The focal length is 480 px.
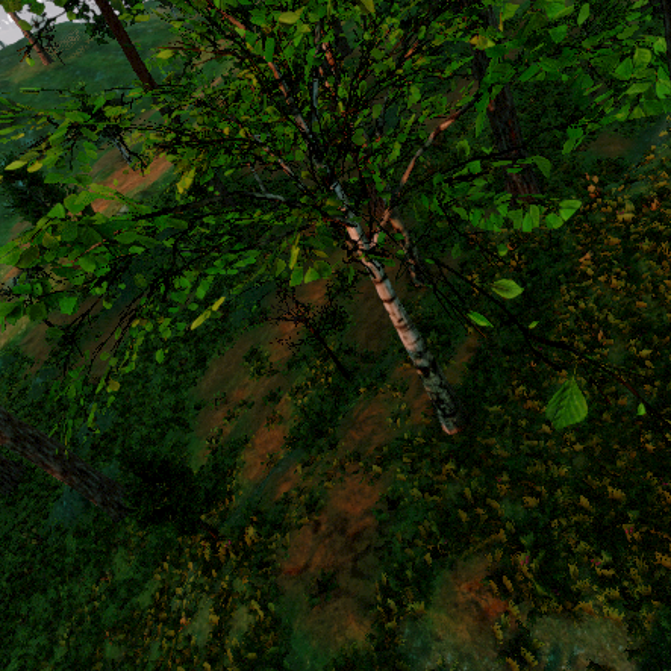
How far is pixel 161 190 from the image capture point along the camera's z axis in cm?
3707

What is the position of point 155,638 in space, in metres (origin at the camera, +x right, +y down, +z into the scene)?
(-4.27, 7.33, 13.19)

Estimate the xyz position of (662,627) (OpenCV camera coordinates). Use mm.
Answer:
(4597, 4067, 6619)

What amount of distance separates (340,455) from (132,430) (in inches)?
459

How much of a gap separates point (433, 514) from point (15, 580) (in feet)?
62.1

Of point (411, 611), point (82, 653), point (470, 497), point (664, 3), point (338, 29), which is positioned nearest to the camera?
point (664, 3)

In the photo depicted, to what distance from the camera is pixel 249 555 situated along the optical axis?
12.3 metres

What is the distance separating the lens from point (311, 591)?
1058 cm

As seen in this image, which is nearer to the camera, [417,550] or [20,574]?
[417,550]

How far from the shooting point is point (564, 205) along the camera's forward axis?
170 inches

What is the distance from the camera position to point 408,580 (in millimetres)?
9365

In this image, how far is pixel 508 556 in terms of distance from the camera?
8.46 m

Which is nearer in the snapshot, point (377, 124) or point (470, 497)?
point (470, 497)

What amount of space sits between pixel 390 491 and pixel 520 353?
453 centimetres

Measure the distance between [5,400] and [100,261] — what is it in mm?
29254

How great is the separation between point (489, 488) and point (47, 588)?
16.8m

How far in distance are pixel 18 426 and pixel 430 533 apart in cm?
1239

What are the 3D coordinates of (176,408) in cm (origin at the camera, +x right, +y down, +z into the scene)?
(-593, 268, 1983)

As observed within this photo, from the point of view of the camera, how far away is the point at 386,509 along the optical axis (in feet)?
35.7

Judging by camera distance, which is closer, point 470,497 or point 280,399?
point 470,497

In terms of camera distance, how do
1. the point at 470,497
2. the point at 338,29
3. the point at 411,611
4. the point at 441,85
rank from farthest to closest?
1. the point at 338,29
2. the point at 441,85
3. the point at 470,497
4. the point at 411,611

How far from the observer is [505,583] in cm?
825

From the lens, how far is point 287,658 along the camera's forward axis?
1010 centimetres
